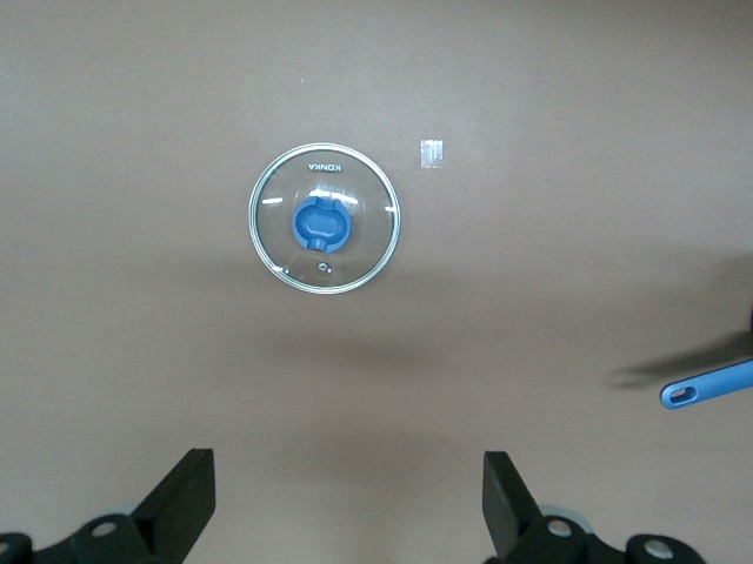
Find the true width of the blue knob at (x=320, y=217). (Unit: metres)
Answer: 0.059
